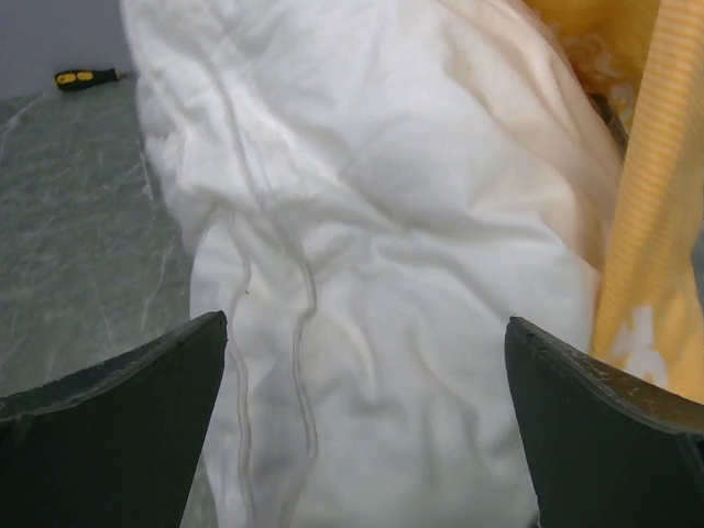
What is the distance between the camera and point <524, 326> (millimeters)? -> ~127 millimeters
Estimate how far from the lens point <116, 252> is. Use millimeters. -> ~623 millimeters
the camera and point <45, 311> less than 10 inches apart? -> no
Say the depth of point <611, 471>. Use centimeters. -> ~7.6 centimeters
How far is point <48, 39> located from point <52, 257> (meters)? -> ~0.298 meters
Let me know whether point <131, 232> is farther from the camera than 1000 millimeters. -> no
